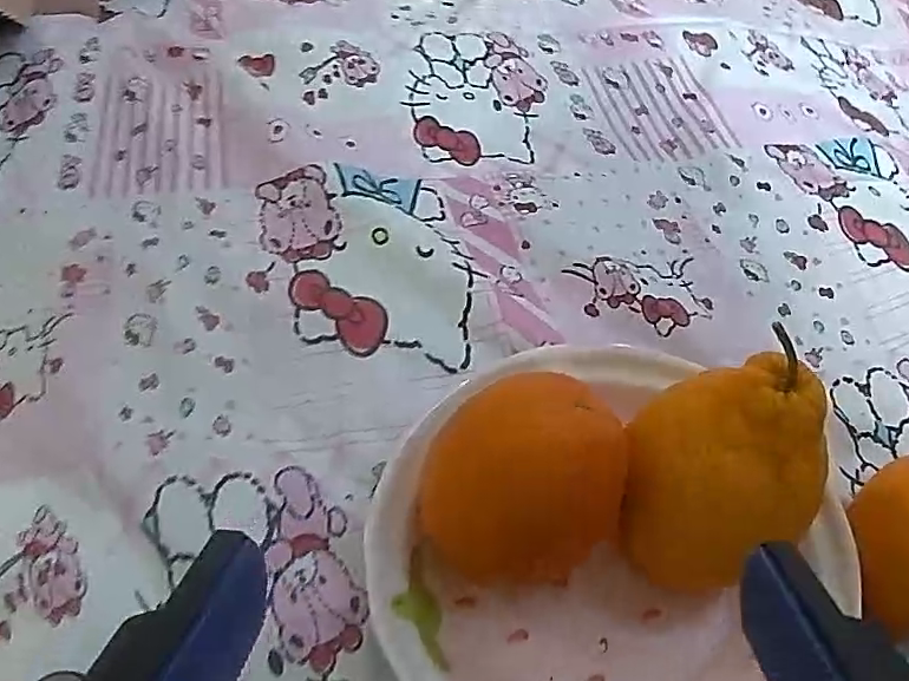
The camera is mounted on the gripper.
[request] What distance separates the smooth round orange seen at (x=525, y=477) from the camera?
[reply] 23.2 centimetres
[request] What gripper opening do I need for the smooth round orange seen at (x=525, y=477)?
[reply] 7.1 centimetres
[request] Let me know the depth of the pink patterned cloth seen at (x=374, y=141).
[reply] 42.3 centimetres
